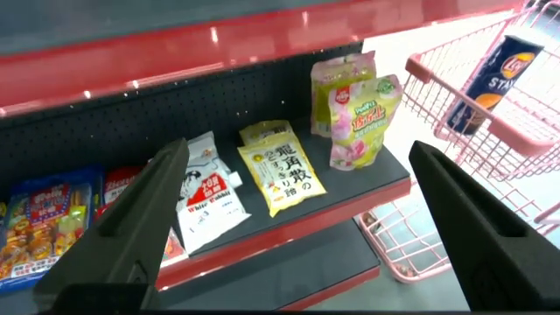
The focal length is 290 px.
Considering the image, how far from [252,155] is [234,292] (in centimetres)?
45.4

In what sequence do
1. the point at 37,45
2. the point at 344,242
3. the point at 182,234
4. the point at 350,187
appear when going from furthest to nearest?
1. the point at 344,242
2. the point at 350,187
3. the point at 182,234
4. the point at 37,45

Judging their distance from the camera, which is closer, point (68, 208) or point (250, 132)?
point (68, 208)

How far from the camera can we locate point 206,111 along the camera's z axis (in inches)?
25.88

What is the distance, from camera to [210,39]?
9.73 inches

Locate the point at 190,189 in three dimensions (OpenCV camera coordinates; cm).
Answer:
(-17.7, 5.0, 57.1)

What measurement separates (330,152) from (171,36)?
1.690 ft

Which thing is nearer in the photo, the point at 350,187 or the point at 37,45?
the point at 37,45

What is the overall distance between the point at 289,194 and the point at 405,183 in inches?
10.84

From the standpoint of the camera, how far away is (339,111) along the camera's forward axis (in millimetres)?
560

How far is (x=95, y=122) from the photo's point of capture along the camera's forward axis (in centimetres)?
57.3

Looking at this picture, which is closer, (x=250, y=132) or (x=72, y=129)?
(x=72, y=129)

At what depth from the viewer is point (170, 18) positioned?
23.7 centimetres

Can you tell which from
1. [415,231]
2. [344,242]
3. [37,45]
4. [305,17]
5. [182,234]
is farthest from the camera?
[415,231]

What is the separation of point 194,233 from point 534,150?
0.576m

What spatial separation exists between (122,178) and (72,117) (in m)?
0.155

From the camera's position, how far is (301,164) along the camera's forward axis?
0.640m

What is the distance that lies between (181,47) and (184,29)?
0.048ft

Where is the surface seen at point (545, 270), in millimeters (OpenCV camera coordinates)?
(62, 25, 68)

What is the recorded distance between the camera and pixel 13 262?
0.489 metres

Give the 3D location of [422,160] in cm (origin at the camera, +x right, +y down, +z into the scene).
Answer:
(5.7, -0.1, 11.5)

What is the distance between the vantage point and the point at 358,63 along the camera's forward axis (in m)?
0.641

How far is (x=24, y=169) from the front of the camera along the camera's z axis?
22.99 inches
